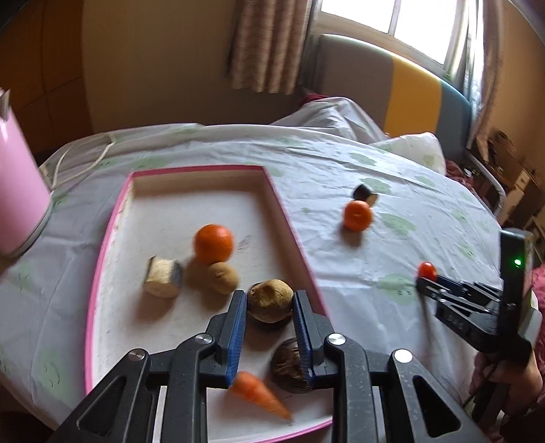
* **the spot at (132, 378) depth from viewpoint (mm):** 48
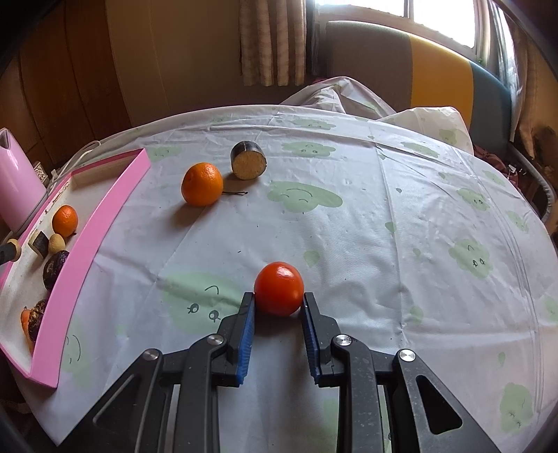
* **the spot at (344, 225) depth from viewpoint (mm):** 167
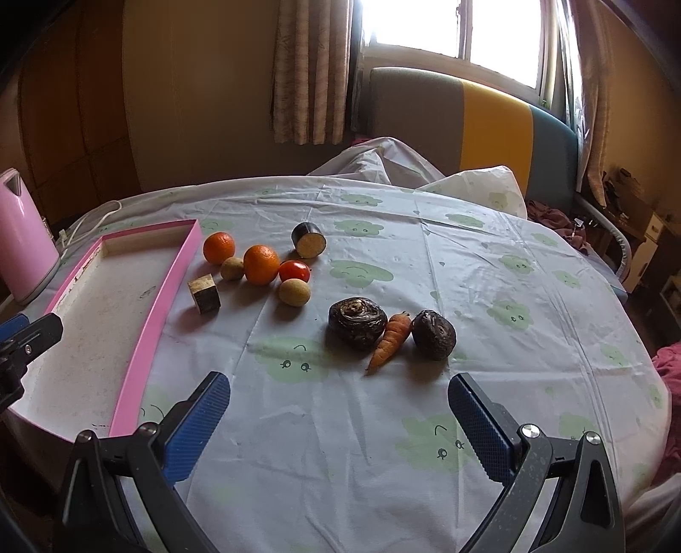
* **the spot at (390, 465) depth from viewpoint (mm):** 139
